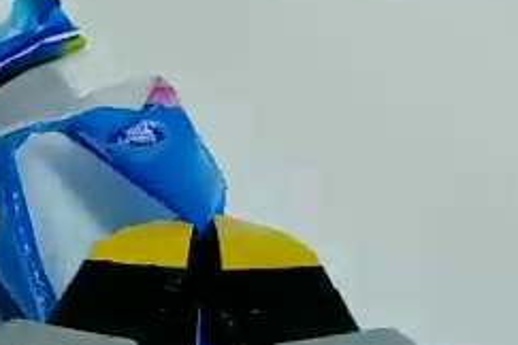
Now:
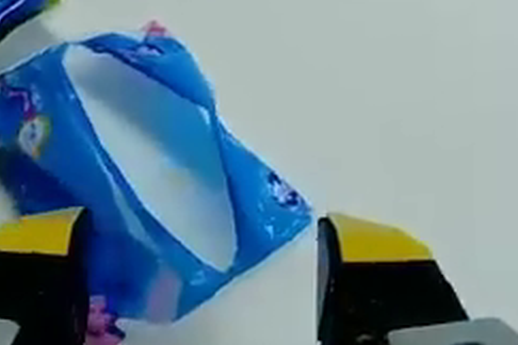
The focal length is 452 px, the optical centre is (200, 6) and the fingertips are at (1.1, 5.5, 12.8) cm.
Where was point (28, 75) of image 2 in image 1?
out of view
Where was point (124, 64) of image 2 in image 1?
[96, 157]
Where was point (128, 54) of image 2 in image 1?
[102, 144]
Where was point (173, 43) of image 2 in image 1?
[177, 117]
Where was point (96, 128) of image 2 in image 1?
[39, 238]
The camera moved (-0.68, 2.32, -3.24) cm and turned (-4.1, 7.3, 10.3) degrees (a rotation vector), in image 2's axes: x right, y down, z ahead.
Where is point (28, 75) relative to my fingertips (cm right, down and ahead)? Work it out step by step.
Same point in image 1: out of view, so can't triangulate
Depth ~ 16.7 cm
Right of the camera ~ -6.7 cm
Down from the camera ~ 2.7 cm
From the fingertips = (right, down, depth) - fingertips = (-6.7, 2.7, 16.7) - (1.1, 5.5, 12.8) = (-7.8, -2.8, 3.9) cm
Is that point where the fingertips would close? no
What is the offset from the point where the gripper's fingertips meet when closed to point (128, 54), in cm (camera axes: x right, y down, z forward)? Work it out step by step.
Same point in image 1: (102, 144)
Lens distortion: small
Without the rotation = (102, 144) rotated by (4.1, -7.3, -10.3) degrees = (67, 134)
Shift in y = 134 - 54 = 80 px
Pixels from centre = 134 - 6 = 128 px
Depth = (focal length * move down - pixels from centre * move ahead) / shift = (452 * 2.32 - 128 * (-3.24)) / 80 = (1048.64 - (-414.72)) / 80 = 1463.36 / 80 = 18.3 cm
Right of the camera = (x - centre x) * depth / focal length = (128 - 200) * 18.3 / 452 = -2.9 cm
Down from the camera = (y - centre y) * depth / focal length = (54 - 6) * 18.3 / 452 = 1.9 cm
From the fingertips = (right, down, depth) - fingertips = (-2.9, 1.9, 18.3) - (1.1, 5.5, 12.8) = (-4.0, -3.6, 5.5) cm
Is that point where the fingertips would close? no
